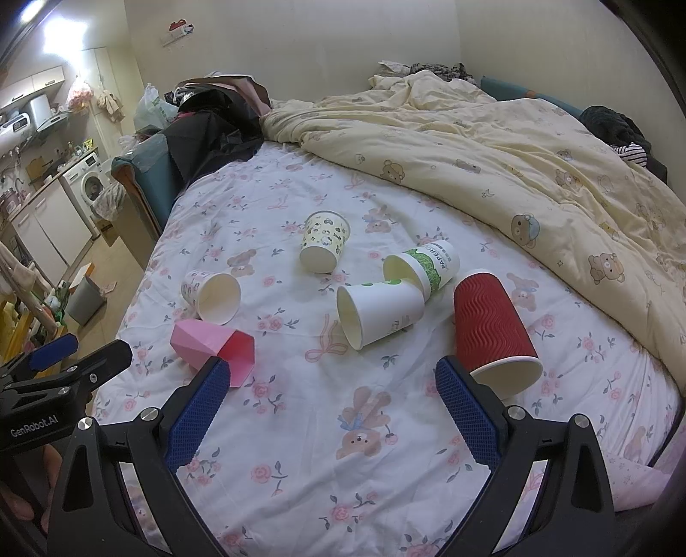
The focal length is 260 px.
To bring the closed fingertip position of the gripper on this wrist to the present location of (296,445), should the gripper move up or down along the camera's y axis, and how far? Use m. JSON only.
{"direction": "down", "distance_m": 0.121}

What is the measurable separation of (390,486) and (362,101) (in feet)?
4.302

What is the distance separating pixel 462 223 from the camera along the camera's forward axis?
0.399 m

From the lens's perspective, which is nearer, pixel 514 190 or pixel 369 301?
pixel 369 301

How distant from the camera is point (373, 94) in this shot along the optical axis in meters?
1.013

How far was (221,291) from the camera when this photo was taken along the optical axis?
0.327m

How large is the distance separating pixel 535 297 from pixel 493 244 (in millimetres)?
114

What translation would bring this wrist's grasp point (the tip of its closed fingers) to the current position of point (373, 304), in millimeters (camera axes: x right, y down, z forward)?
(38, -17, 127)

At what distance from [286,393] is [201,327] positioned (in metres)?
0.122

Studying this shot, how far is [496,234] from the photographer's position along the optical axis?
1.218 ft

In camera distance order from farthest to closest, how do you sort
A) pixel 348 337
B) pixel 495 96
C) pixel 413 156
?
pixel 495 96, pixel 413 156, pixel 348 337

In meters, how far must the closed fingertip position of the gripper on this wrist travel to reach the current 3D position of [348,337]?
0.174

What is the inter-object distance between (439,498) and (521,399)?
0.423ft

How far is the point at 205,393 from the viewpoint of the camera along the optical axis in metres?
0.088

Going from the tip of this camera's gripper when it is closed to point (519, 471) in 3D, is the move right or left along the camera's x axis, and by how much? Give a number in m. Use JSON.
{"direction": "right", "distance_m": 0.046}

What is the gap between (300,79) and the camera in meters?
1.168

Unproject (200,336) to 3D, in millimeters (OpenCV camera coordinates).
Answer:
(-143, 57, 258)

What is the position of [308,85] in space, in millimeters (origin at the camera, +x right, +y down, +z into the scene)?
(-136, -1147, 1193)

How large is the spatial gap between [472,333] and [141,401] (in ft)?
1.310

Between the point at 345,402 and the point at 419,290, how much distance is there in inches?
5.62

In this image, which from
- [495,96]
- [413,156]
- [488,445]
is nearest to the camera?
[488,445]

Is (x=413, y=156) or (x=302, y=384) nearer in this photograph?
(x=302, y=384)

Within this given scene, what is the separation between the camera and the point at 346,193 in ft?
1.750

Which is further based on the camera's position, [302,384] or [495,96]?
[495,96]

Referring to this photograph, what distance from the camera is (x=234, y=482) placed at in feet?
0.628

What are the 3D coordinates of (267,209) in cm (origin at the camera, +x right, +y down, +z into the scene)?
(-13.6, -15.7, 52.6)

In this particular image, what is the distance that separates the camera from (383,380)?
0.259 m
